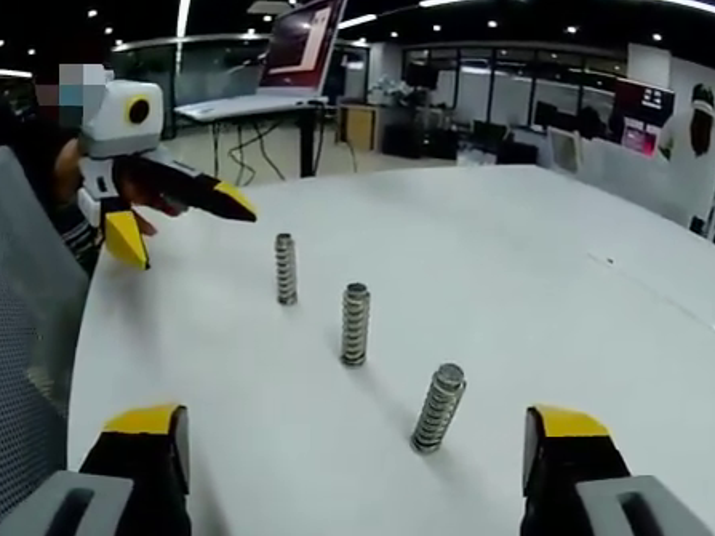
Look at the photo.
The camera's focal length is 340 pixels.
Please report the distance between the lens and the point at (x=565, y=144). 201.4cm
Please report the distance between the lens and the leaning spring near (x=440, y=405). 14.0cm
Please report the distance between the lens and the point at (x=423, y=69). 459.7cm
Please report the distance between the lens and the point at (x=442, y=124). 467.7cm
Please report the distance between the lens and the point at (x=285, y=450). 15.5cm
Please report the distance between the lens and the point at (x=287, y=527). 11.7cm
